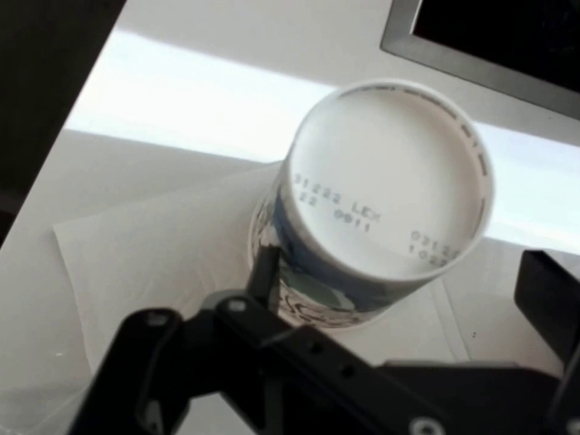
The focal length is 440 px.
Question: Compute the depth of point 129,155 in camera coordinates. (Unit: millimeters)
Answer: approx. 249 millimeters

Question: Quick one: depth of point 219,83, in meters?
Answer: approx. 0.262 meters

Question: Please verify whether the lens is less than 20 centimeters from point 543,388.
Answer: yes

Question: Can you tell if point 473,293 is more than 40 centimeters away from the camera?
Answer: no

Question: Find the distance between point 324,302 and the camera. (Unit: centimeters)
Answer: approx. 15.1 centimeters

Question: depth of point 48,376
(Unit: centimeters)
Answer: approx. 22.1 centimeters

